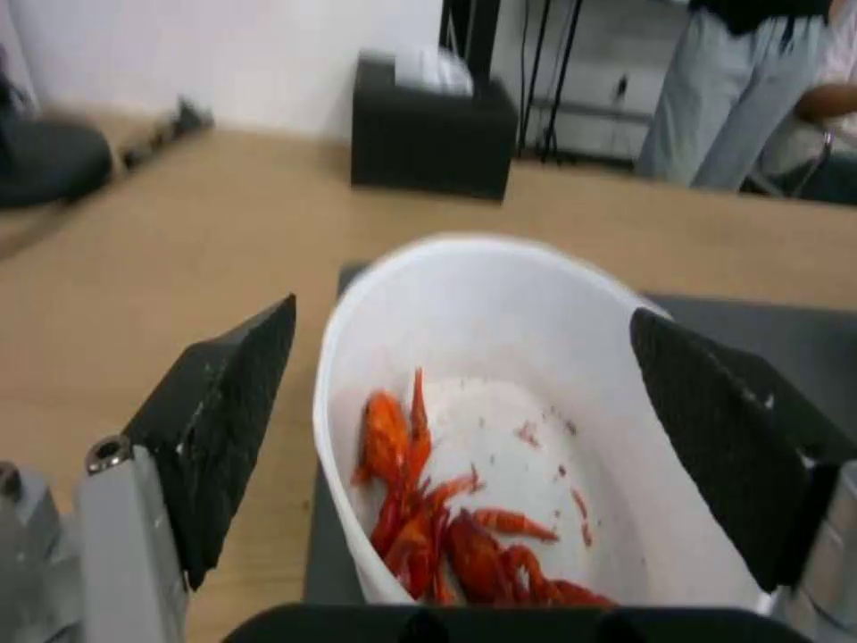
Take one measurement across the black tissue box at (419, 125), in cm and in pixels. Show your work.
Real size ≈ 19.6 cm
Edges: (353, 119), (515, 136)
Apparent size = √((515 - 353)² + (136 - 119)²) = 163 px
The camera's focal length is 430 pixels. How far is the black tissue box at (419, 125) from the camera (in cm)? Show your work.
Depth = focal length · real size / apparent size = 430 · 19.6 / 163 = 51.7 cm
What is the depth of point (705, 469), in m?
0.098
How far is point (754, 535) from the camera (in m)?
0.085
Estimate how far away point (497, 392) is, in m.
0.345
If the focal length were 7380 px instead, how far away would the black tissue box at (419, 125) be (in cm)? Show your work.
Depth = focal length · real size / apparent size = 7380 · 19.6 / 163 = 887.4 cm
